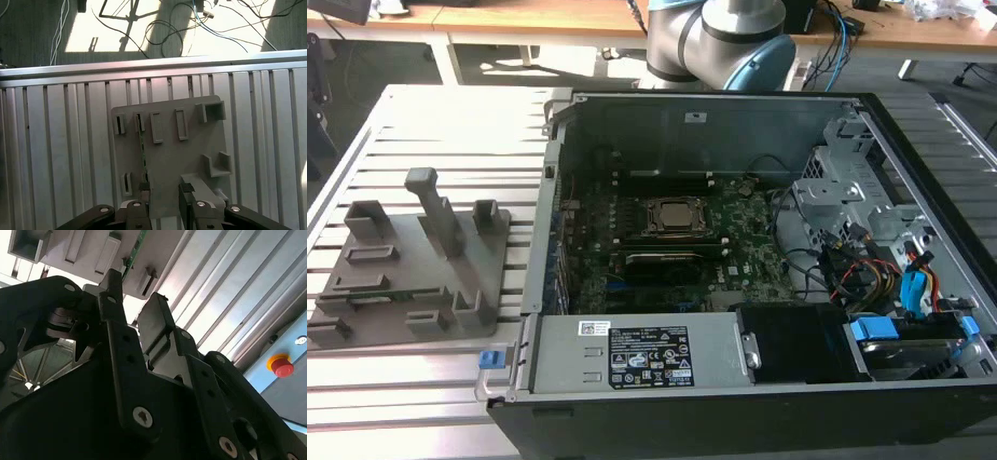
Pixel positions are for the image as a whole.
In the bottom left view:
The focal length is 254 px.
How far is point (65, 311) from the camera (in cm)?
10.6
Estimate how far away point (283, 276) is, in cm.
36.3
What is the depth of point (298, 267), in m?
0.356
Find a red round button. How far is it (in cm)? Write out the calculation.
Position in the image: (279, 364)
Opposite edges: (275, 360), (289, 375)
Size in pixels = √((289 - 275)² + (375 - 360)²) = 21 px
Real size ≈ 3.0 cm
Depth = focal length · real size / size in pixels = 254 · 3.0 / 21 = 36.3 cm
